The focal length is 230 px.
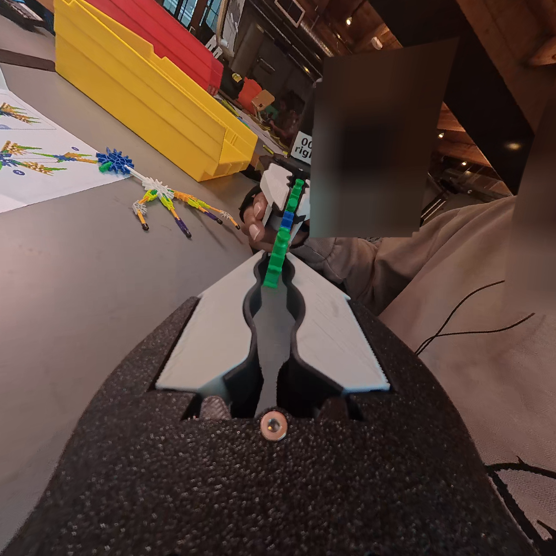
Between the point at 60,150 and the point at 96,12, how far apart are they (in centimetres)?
30.5

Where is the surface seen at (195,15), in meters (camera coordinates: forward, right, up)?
(4.070, -1.432, 4.580)

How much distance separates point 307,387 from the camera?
0.239 ft

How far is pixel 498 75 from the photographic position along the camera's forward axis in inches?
115.61

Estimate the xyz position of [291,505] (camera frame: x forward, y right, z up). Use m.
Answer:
(0.041, 0.002, -0.040)

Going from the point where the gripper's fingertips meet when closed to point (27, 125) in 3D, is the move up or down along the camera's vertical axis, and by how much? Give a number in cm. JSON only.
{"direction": "up", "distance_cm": 14.5}

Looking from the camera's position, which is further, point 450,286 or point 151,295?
point 450,286

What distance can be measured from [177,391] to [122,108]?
484 mm

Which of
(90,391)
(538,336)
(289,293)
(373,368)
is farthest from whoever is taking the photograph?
(538,336)

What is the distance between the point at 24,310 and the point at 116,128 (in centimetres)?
35.6

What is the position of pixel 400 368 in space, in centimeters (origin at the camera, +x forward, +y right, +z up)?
(6.9, 3.6, -2.7)

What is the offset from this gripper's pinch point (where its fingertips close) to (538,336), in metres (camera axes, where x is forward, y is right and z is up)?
(0.063, 0.241, -0.068)

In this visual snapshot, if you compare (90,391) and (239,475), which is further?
(90,391)

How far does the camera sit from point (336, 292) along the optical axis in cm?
10.0

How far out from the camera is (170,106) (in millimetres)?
355

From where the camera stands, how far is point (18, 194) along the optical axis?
183 millimetres

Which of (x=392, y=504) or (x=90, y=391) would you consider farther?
(x=90, y=391)

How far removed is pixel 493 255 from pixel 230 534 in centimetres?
37.6

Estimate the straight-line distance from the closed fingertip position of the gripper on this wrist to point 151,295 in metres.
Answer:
0.117

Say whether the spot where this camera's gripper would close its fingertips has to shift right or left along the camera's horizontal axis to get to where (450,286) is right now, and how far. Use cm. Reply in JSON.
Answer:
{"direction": "right", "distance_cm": 22.3}

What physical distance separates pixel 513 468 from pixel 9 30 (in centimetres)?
83.4

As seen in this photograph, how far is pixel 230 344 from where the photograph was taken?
0.076 meters

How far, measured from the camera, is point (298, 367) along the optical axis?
0.071 m

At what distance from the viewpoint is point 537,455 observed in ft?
0.587

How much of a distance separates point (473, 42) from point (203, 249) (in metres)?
4.496

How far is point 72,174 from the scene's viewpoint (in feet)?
0.767

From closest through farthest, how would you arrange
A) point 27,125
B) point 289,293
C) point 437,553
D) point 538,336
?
point 437,553
point 289,293
point 538,336
point 27,125
